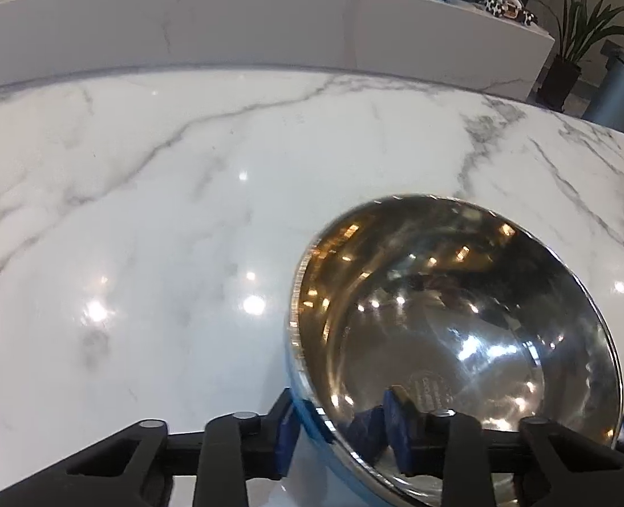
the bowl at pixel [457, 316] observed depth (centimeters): 17.0
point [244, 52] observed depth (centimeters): 120.2
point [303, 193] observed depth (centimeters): 26.8
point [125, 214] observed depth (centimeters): 23.6
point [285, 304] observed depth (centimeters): 21.2
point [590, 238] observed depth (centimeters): 29.7
